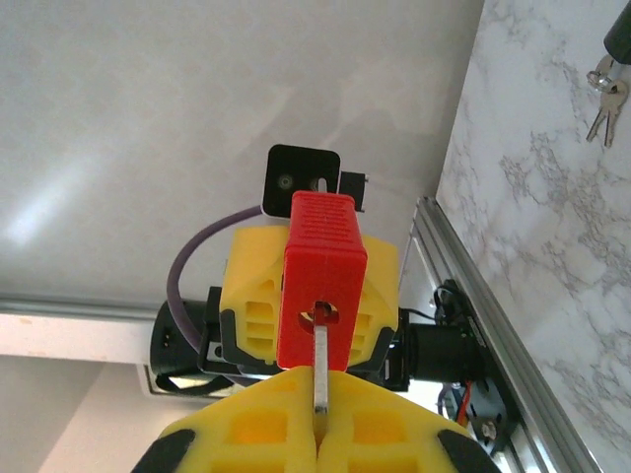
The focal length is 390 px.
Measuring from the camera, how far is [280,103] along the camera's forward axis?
1.928 feet

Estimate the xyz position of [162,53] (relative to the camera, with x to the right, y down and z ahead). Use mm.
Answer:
(-219, -266, 550)

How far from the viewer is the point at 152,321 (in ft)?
2.589

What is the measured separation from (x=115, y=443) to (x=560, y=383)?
135.97 inches

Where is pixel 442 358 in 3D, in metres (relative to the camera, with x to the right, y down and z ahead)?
(0.129, 0.121, 0.394)

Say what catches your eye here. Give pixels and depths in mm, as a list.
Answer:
- flat silver key [321,370]: 78 mm

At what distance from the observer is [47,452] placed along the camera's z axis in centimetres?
275.5

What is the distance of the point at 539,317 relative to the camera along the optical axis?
0.998 feet

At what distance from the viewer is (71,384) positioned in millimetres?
3072

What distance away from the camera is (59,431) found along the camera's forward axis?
9.425ft

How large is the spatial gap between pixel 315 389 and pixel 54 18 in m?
0.665

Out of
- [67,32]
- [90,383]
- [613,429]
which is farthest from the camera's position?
[90,383]

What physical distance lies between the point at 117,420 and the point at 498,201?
350.2cm

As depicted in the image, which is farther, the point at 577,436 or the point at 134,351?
the point at 134,351

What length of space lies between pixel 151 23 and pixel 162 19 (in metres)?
0.016

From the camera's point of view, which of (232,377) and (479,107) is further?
(479,107)

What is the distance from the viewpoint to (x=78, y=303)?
2.597ft

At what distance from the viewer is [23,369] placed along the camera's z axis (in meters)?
2.894
